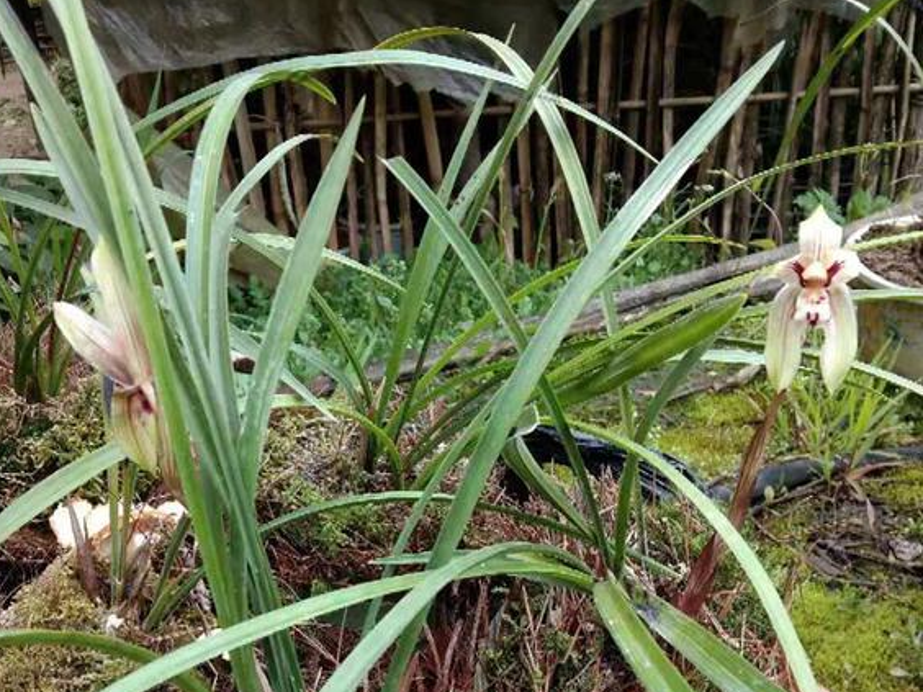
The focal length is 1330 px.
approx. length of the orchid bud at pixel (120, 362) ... 6.5 centimeters.
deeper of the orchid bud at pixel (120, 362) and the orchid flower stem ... The orchid flower stem.
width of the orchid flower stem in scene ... 0.6 centimeters.
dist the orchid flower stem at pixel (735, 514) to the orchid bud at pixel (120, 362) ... 22.5 centimeters.
